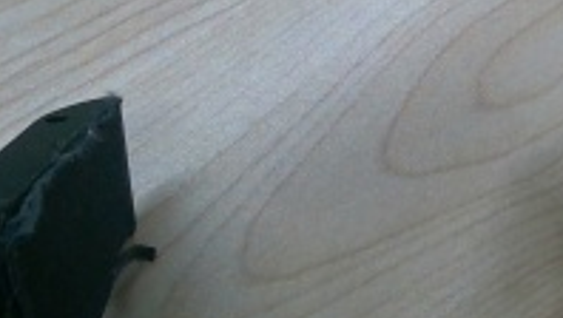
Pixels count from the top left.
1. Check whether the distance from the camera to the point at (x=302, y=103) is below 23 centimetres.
yes
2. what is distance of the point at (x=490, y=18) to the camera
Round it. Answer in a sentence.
It's 12 centimetres away.
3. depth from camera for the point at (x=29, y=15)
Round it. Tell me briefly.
Somewhere near 12 centimetres.
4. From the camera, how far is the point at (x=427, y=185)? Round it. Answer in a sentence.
It's 10 centimetres away.
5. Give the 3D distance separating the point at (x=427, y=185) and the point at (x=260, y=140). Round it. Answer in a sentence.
It comes to 3 centimetres.
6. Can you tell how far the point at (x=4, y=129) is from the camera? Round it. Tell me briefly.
11 centimetres.
